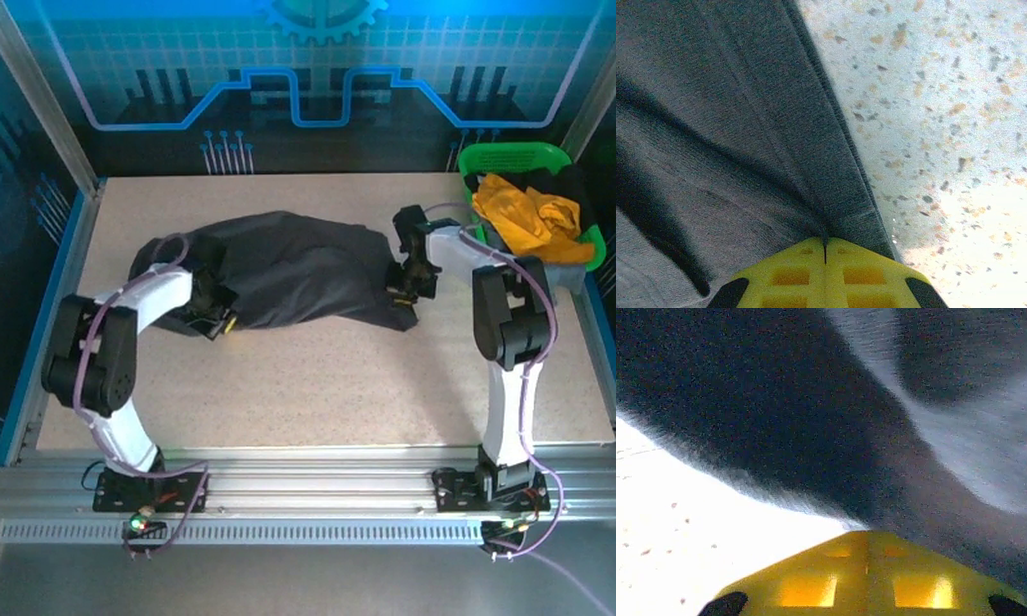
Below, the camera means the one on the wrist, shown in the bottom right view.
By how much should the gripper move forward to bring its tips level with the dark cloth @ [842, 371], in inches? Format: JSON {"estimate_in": 1.1}
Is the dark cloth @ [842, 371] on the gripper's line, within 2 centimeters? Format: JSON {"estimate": false}
